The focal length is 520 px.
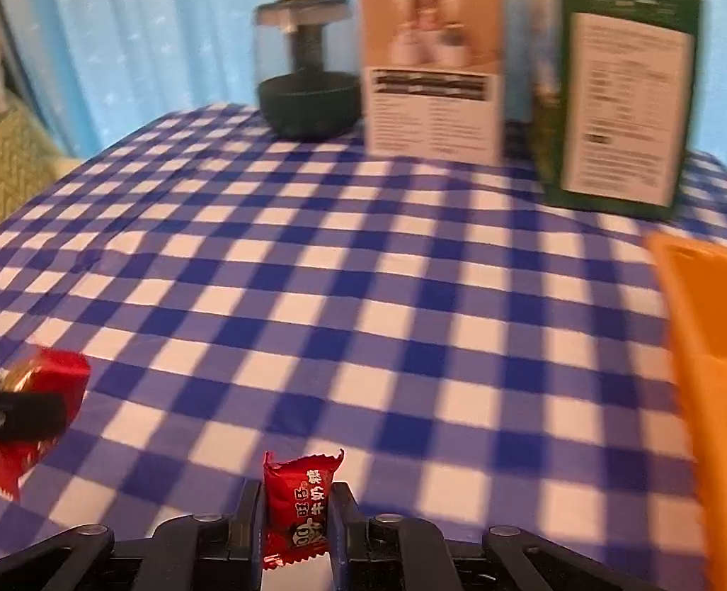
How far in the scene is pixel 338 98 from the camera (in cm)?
54.7

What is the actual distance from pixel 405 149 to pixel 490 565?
48.1cm

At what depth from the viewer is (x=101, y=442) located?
0.245 metres

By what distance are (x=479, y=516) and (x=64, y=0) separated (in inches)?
52.63

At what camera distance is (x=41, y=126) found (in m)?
1.227

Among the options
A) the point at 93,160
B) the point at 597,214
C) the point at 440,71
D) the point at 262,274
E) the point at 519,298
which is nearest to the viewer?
the point at 519,298

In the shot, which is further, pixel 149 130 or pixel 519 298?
pixel 149 130

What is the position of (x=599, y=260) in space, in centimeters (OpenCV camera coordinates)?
(17.2, -2.9, 35.9)

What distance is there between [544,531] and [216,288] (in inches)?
10.00

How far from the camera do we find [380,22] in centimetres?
45.6

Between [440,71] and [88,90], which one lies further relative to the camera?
[88,90]

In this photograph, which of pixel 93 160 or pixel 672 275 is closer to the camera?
pixel 672 275

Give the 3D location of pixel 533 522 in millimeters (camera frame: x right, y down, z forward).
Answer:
(76, 94, 206)

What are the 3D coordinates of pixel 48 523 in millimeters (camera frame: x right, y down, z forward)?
(-149, 106, 204)

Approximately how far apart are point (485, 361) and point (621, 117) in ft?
0.798

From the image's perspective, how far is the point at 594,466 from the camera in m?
0.227

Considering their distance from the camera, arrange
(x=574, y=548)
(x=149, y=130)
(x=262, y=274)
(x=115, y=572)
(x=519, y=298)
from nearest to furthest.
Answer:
(x=115, y=572) < (x=574, y=548) < (x=519, y=298) < (x=262, y=274) < (x=149, y=130)

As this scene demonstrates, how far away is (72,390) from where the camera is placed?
0.180m

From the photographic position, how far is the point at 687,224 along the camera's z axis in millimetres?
410

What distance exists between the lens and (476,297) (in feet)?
1.083

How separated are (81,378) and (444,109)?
413mm

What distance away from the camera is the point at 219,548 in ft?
0.278

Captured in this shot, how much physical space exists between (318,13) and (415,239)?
11.82 inches
